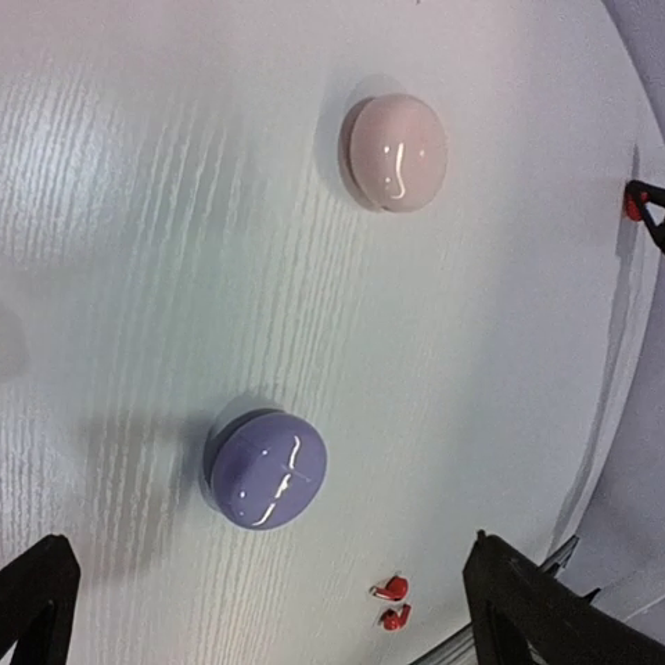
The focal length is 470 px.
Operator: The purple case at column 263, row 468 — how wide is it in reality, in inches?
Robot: 2.0 inches
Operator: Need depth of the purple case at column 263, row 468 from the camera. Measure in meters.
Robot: 0.169 meters
